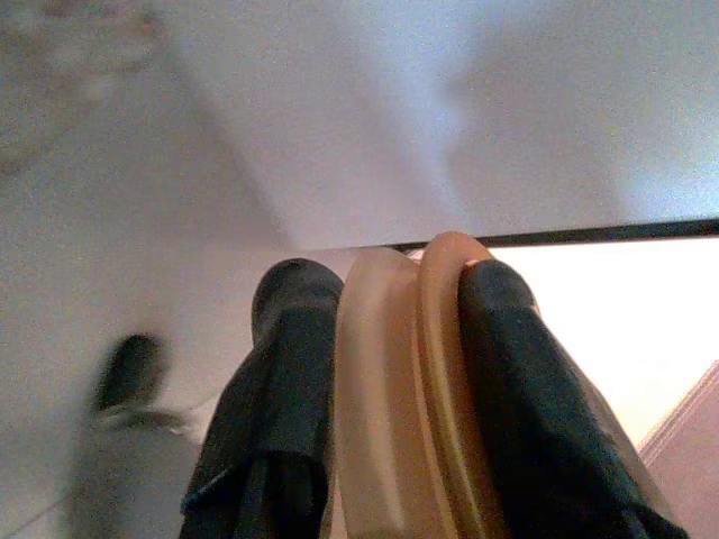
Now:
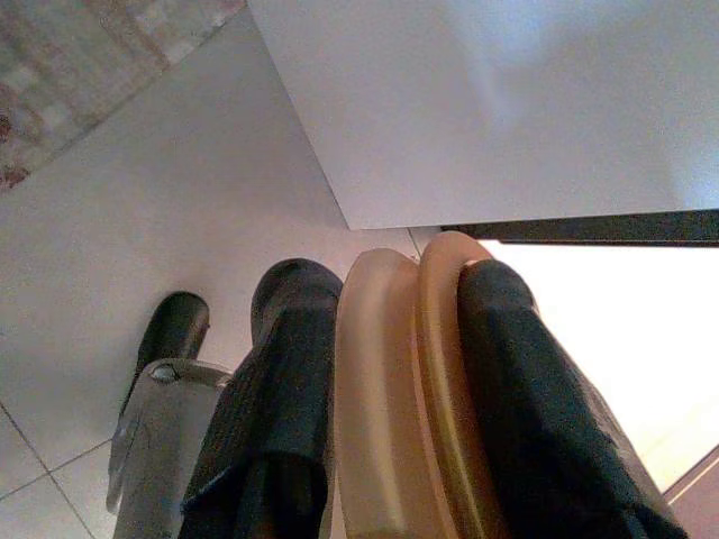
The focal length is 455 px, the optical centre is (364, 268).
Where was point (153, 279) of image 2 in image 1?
[98, 331]
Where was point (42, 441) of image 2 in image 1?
out of view
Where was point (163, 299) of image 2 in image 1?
[111, 350]
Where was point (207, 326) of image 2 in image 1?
[160, 371]
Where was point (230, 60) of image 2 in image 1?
[153, 96]
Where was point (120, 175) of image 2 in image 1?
[49, 228]
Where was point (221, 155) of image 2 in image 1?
[155, 194]
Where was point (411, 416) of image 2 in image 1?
on the gripper
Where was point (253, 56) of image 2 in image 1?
[176, 90]
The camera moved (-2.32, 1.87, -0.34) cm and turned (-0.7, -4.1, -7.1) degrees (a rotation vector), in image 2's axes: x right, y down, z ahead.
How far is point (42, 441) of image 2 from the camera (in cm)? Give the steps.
In image 1: out of view, so can't triangulate
Depth ≈ 55.1 cm
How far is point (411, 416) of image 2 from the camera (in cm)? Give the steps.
In image 1: it moves with the camera, so can't triangulate
Depth ≈ 6.6 cm
